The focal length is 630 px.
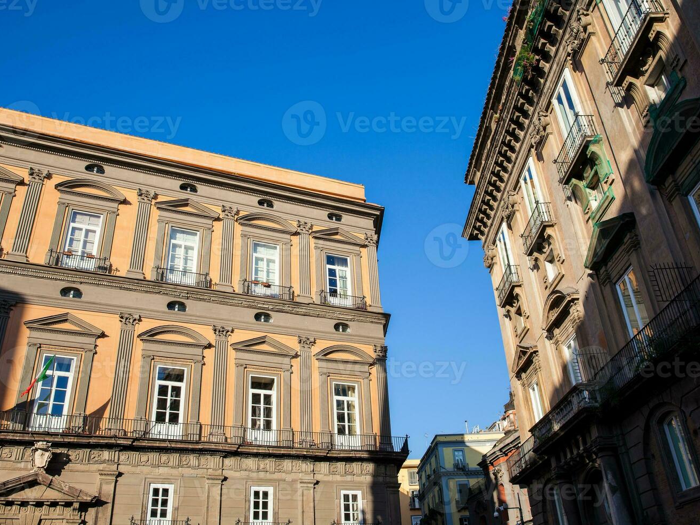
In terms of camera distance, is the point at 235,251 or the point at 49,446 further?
the point at 235,251

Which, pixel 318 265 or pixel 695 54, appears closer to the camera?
pixel 695 54

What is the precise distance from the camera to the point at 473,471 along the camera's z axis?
206ft

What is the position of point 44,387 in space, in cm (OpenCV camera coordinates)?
(-1050, 427, 2142)

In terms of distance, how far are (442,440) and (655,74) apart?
54.3 m

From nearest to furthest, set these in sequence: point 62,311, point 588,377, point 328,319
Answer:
1. point 588,377
2. point 62,311
3. point 328,319

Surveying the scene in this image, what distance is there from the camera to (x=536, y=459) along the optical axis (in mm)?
21201

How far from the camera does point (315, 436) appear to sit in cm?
2412

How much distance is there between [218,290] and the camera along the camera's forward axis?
2552 centimetres

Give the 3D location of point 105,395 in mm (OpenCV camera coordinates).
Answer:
(-8634, 4675, 22036)

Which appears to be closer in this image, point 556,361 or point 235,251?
point 556,361

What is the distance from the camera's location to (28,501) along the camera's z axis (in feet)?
63.2

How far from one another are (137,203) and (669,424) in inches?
831

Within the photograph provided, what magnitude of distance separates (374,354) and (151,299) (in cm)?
947

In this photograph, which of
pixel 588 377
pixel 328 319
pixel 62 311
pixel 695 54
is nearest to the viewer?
pixel 695 54

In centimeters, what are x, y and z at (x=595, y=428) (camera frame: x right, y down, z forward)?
(658, 445, 1691)

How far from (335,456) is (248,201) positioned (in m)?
12.0

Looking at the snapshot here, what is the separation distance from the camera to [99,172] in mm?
26524

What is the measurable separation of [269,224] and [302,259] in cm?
229

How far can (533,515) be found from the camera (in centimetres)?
2255

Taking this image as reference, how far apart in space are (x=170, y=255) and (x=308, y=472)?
1040 cm

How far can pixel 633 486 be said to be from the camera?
1584 cm

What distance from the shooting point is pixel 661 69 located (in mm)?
15131
